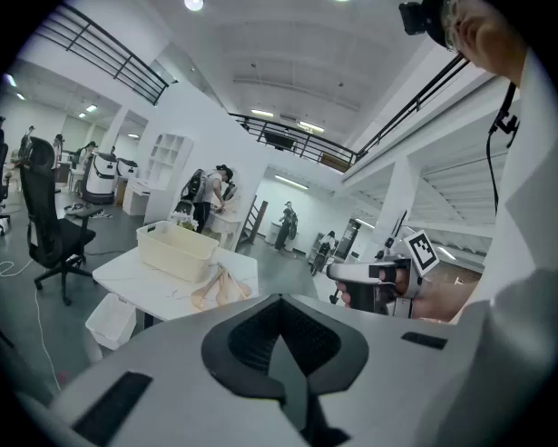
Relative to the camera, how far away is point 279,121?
483.9 centimetres

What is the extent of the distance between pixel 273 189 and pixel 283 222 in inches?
45.84

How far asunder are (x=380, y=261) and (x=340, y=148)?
4.371 metres

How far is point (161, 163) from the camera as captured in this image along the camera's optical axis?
2335 mm

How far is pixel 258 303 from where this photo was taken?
8.9 cm

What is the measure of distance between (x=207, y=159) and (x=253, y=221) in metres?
2.189

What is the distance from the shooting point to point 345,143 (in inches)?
175.11

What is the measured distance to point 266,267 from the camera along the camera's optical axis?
2.858 meters

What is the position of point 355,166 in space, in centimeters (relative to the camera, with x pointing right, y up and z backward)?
(170.8, 128.4, -274.0)

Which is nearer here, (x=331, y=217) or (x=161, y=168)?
(x=161, y=168)

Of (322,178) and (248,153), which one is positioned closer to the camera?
(248,153)

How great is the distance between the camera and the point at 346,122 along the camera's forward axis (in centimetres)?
384.8

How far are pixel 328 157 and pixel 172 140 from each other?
4.041m

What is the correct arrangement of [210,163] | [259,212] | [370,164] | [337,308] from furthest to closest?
1. [259,212]
2. [210,163]
3. [370,164]
4. [337,308]

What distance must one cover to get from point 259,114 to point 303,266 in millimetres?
6100

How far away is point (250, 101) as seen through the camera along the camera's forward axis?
4313 millimetres

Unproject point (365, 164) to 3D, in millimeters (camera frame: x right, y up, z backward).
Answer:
(1664, 1143, -2298)

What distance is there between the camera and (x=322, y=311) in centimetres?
7.6

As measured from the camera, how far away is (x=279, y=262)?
343.3 centimetres

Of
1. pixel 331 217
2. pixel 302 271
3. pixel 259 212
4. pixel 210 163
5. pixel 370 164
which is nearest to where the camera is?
pixel 370 164

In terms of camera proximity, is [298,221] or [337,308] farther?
[298,221]

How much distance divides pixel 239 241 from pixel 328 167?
3.279 metres

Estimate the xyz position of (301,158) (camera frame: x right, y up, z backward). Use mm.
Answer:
(654, 1877, -3729)
